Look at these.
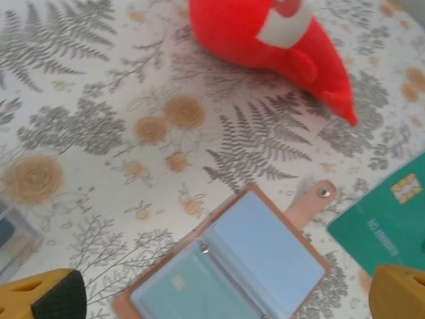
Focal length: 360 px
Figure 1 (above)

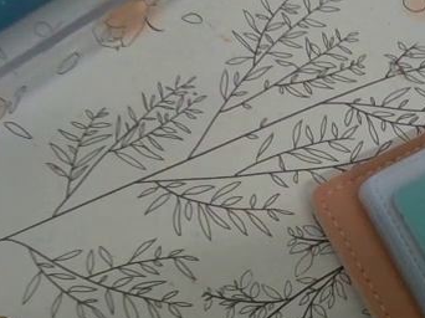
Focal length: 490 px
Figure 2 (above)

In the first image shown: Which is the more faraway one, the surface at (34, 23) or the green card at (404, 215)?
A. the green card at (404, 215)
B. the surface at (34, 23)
B
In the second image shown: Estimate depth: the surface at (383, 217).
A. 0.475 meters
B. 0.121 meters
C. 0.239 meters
B
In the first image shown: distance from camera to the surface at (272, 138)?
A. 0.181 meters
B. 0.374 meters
B
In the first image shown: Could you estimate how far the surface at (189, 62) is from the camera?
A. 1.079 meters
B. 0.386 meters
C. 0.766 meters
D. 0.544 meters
B
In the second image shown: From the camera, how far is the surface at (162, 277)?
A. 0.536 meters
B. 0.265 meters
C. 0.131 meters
C
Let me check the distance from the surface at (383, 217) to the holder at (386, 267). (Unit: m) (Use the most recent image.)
0.013 meters
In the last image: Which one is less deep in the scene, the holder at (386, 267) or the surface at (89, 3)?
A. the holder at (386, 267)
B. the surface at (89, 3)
A
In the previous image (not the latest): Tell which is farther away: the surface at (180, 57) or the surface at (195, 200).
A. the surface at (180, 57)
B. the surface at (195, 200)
A
